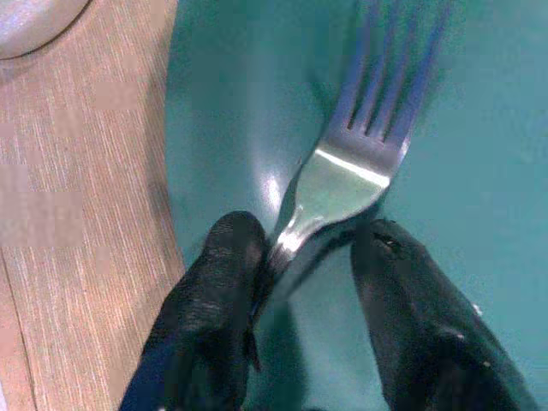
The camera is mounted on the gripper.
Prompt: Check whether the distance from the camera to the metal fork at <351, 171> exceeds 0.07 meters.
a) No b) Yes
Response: b)

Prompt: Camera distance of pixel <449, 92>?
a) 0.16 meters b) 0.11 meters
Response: b)

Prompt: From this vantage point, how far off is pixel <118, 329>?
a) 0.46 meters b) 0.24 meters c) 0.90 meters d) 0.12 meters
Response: d)

